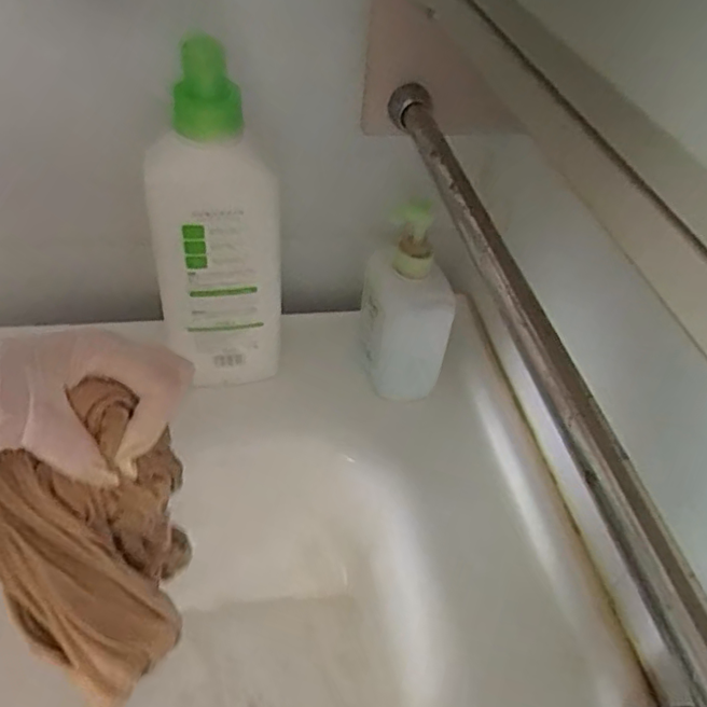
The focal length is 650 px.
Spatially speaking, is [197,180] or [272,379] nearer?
[197,180]

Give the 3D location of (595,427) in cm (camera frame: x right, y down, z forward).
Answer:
(8.9, 2.7, 23.9)

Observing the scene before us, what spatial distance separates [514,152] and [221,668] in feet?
1.468

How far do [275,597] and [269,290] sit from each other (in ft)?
0.861

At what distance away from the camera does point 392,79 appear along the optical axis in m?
0.456

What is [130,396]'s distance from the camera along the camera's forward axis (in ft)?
1.061

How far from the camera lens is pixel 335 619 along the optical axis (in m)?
0.545

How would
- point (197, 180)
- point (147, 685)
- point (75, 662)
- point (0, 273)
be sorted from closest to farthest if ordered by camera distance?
point (75, 662) → point (197, 180) → point (147, 685) → point (0, 273)

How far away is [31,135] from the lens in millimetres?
463

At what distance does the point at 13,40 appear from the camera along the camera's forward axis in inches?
16.19

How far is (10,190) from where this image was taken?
0.502 meters

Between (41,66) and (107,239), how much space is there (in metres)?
0.156

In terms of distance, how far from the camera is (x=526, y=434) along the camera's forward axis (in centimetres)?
53.2

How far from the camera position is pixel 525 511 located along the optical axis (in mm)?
516

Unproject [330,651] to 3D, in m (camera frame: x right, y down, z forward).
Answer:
(-0.019, 0.244, 0.534)

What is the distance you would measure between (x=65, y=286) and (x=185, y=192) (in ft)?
0.681

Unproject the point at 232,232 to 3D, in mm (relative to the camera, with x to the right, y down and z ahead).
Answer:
(-86, -86, 464)

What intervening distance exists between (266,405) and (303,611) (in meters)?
0.177

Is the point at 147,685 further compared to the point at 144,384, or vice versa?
the point at 147,685

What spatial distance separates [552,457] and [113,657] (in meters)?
0.341

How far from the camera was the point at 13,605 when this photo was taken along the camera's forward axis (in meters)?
0.324

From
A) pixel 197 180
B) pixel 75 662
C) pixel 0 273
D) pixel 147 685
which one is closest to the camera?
pixel 75 662
